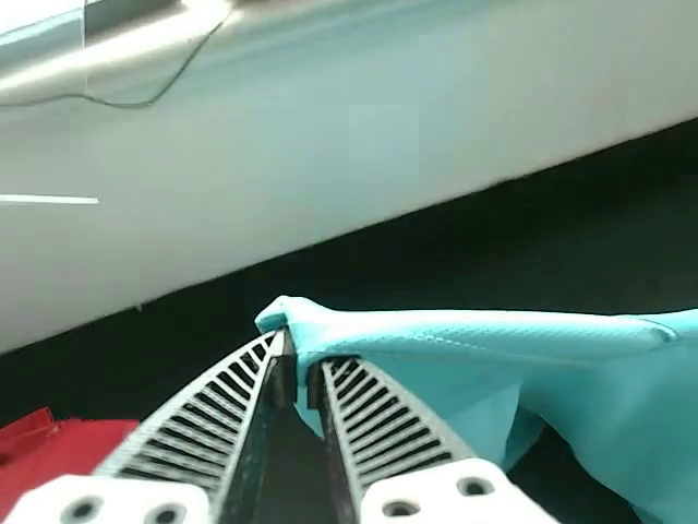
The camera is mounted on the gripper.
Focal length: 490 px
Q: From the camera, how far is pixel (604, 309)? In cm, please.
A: 44 cm or so.
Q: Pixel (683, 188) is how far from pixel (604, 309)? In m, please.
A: Just about 0.16 m.
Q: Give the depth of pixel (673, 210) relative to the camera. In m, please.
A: 0.48 m from the camera.
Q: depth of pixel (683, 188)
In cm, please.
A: Maybe 49 cm.
